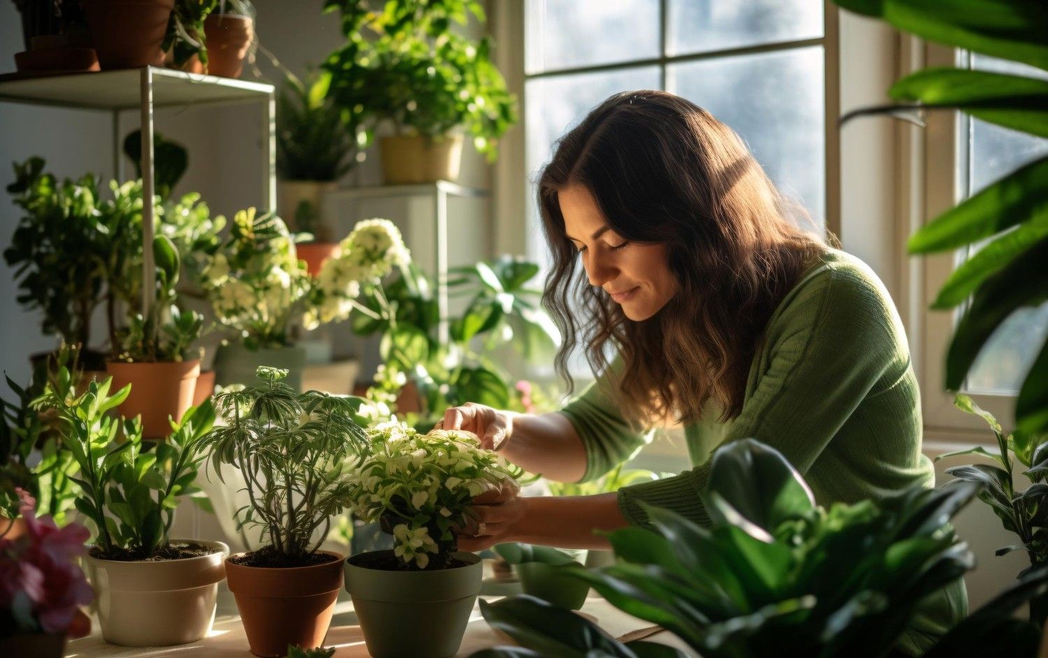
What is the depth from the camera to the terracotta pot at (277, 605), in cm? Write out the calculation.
Edge pixels: (226, 581), (343, 581)
Real size across the line of sight: about 14.1 cm
Apparent size = 343 - 226 = 117 px
Focal length: about 980 px
Depth = focal length * real size / apparent size = 980 * 14.1 / 117 = 118.1 cm
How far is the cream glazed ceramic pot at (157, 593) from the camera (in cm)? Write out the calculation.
Edge pixels: (90, 579), (225, 579)
Real size across the line of sight: about 17.1 cm
Apparent size = 225 - 90 = 135 px
Depth = focal length * real size / apparent size = 980 * 17.1 / 135 = 124.1 cm
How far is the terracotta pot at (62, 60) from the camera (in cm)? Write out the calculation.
Edge pixels: (15, 62), (97, 59)
Real size across the line of sight: about 13.4 cm
Apparent size = sqrt((97 - 15)^2 + (62 - 59)^2) = 82 px
Depth = focal length * real size / apparent size = 980 * 13.4 / 82 = 160.1 cm
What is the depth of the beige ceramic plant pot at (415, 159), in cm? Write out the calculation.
Edge pixels: (379, 159), (461, 159)
Real size across the line of sight: about 19.2 cm
Apparent size = 461 - 379 = 82 px
Depth = focal length * real size / apparent size = 980 * 19.2 / 82 = 229.5 cm
